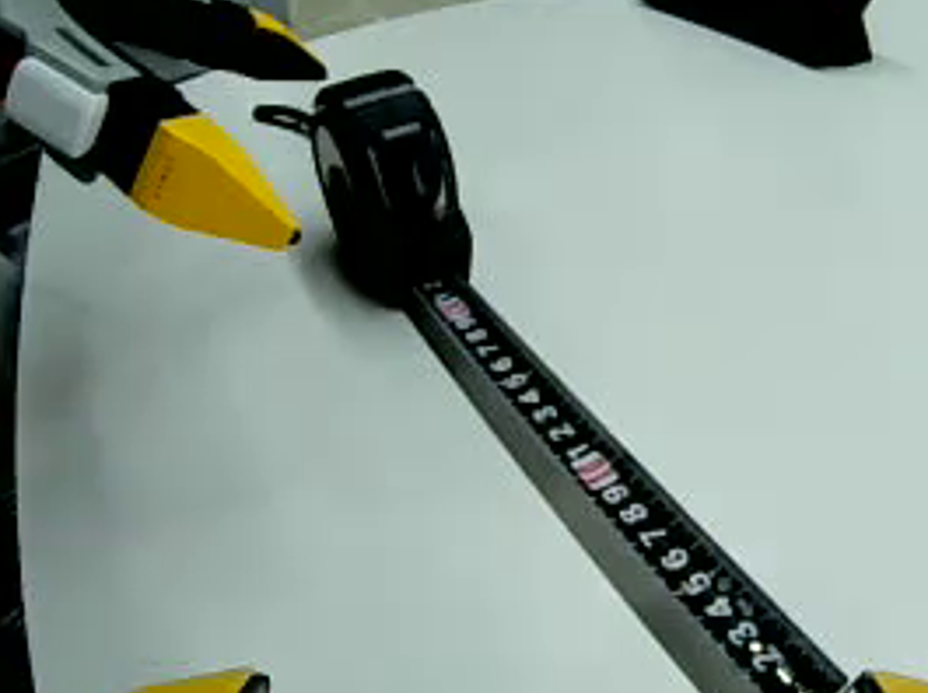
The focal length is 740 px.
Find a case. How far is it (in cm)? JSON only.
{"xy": [383, 176], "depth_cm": 27.9}
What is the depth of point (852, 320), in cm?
29.9
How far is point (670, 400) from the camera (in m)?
0.27
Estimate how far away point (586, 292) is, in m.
0.31
